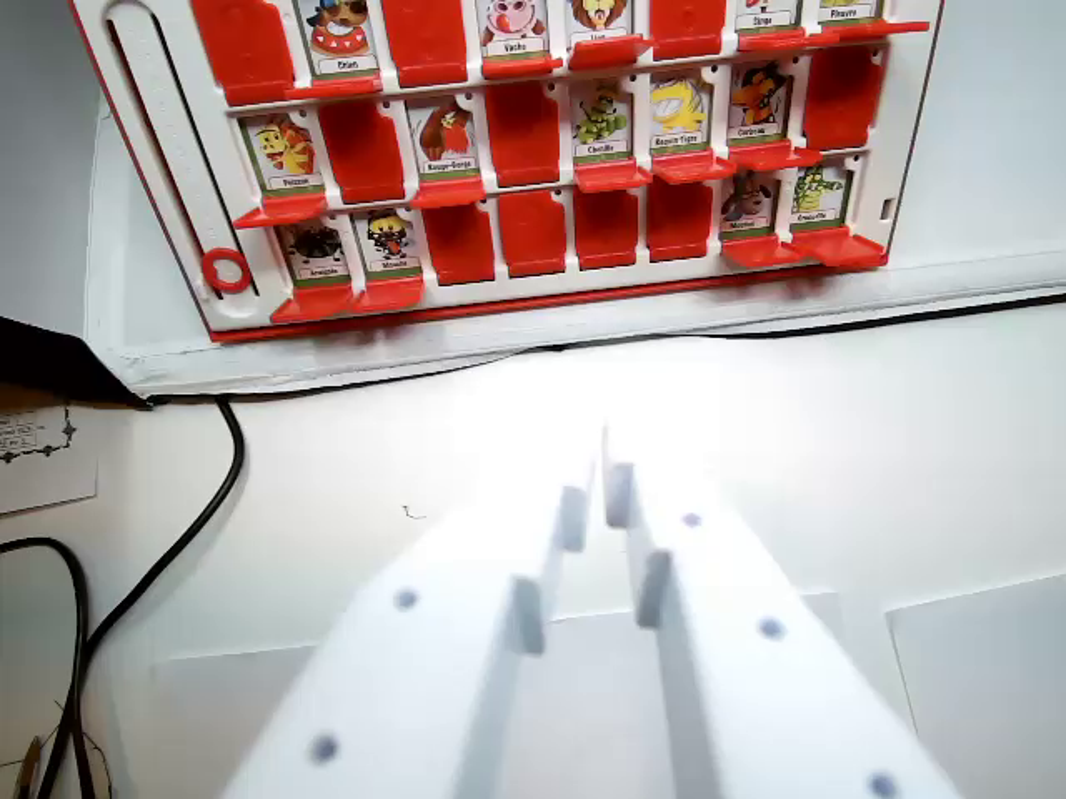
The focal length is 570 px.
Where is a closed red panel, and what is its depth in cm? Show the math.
Pixel: (841, 97)
Edge pixels: (806, 93), (879, 101)
Span in the image = √((879 − 806)² + (101 − 93)²) = 73 px
Actual span ≈ 3.0 cm
Depth = focal length × actual span ÷ span in the image = 570 × 3.0 ÷ 73 = 23.4 cm
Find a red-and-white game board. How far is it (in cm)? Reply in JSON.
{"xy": [500, 295], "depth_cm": 26.4}
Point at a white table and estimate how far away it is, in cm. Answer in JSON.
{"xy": [335, 485], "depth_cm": 26.7}
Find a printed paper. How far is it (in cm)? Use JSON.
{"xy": [42, 453], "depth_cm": 26.9}
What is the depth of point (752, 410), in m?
0.275
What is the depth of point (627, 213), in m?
0.250
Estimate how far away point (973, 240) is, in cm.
27.9
